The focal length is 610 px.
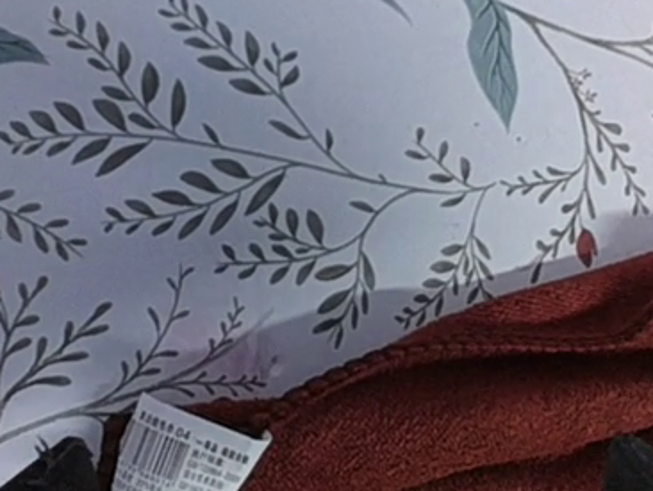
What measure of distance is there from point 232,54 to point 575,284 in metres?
0.105

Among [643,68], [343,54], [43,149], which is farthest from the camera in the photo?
[643,68]

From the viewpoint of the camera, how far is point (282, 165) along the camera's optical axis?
0.441ft

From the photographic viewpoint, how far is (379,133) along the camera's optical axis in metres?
0.141

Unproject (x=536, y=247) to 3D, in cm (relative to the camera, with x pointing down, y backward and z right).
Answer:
(0.1, -15.7, 5.6)

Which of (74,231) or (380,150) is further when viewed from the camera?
(380,150)

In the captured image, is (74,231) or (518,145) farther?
(518,145)

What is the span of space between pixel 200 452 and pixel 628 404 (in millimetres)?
112

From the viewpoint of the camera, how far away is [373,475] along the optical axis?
0.129 m

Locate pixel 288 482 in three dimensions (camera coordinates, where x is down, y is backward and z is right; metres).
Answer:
(0.051, -0.124, -0.008)

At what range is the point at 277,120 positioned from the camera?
13.4 cm

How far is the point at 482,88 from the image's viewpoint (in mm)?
150

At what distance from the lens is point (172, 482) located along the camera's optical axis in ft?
0.366

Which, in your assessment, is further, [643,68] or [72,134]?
[643,68]

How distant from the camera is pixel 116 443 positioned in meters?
0.123

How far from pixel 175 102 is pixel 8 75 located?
0.124 ft

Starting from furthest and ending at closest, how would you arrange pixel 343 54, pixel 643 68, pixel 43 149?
pixel 643 68
pixel 343 54
pixel 43 149

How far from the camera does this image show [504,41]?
15.2 cm

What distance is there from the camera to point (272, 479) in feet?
0.404

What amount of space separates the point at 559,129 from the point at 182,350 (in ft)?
0.375

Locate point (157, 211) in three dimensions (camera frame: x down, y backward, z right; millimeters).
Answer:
(-7, -126, -36)

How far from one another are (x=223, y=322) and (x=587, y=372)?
0.315ft

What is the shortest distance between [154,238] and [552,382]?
10.3cm
